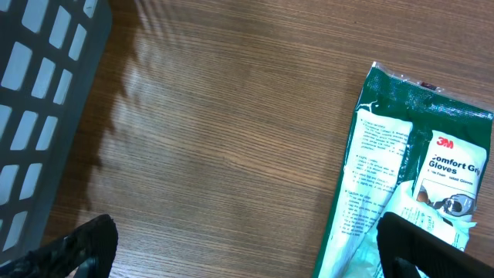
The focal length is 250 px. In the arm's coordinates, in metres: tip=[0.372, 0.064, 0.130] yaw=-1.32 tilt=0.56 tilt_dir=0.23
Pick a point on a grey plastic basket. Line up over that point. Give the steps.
Grey plastic basket: at (54, 30)
Going straight down, the gripper lands at: (244, 190)
Gap right in the image ≈ -0.128 m
Gap up in the image ≈ 0.112 m
Image right, in the arm's axes = (cos(yaw), sin(yaw)) = (cos(-1.32), sin(-1.32)) = (0.248, -0.969)
Image up, in the arm's axes = (-sin(yaw), cos(yaw)) = (0.969, 0.248)
Move = gap right * image right + gap up * image up = -0.128 * (0.248, -0.969) + 0.112 * (0.969, 0.248) = (0.077, 0.152) m
New position = tip + move = (0.372, 0.064) + (0.077, 0.152) = (0.449, 0.216) m
Length of the move = sqrt(0.077^2 + 0.152^2) = 0.170 m
Lined up before the move (within 0.02 m)? 0.170 >= 0.02, so no
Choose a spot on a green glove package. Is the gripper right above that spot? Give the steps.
Green glove package: at (419, 143)
Going straight down, the gripper lands at: (244, 190)
Gap right in the image ≈ 0.162 m
Gap up in the image ≈ 0.045 m
Image right, in the arm's axes = (cos(yaw), sin(yaw)) = (cos(-1.32), sin(-1.32)) = (0.248, -0.969)
Image up, in the arm's axes = (-sin(yaw), cos(yaw)) = (0.969, 0.248)
Move = gap right * image right + gap up * image up = 0.162 * (0.248, -0.969) + 0.045 * (0.969, 0.248) = (0.084, -0.146) m
New position = tip + move = (0.372, 0.064) + (0.084, -0.146) = (0.456, -0.082) m
Length of the move = sqrt(0.084^2 + (-0.146)^2) = 0.168 m
Lined up (within 0.02 m)? 0.168 >= 0.02, so no
